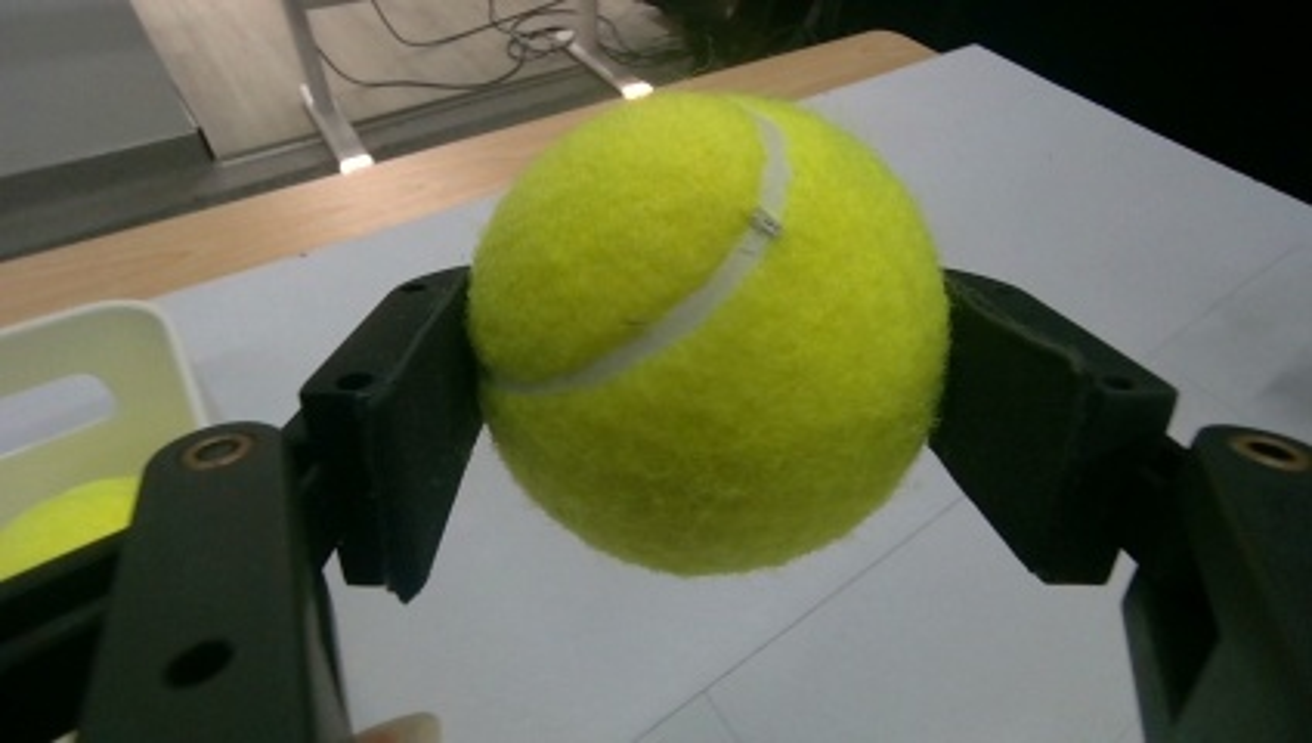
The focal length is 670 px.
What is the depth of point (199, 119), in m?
1.66
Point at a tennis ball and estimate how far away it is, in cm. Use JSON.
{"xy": [707, 298], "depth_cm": 7.7}
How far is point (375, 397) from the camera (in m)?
0.07
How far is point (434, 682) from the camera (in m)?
0.22
